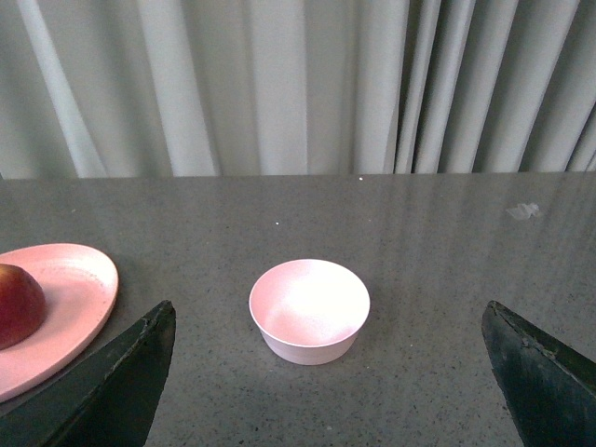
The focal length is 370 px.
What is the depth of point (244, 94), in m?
0.648
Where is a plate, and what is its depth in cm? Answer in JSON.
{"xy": [77, 277], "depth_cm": 46.1}
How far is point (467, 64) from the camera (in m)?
0.599
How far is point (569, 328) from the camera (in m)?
0.392
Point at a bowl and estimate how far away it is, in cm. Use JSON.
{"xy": [309, 304], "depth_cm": 42.1}
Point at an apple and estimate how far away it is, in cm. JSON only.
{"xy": [21, 292], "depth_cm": 37.2}
